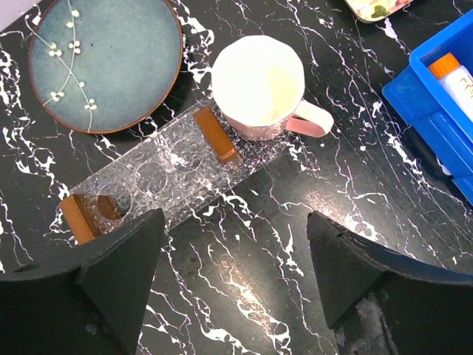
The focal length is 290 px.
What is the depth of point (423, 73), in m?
0.271
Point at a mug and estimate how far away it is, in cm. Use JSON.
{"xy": [259, 84], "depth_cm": 26.2}
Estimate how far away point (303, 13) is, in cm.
37.4
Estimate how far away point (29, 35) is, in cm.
41.7
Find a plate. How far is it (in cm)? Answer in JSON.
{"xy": [106, 57], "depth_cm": 39.1}
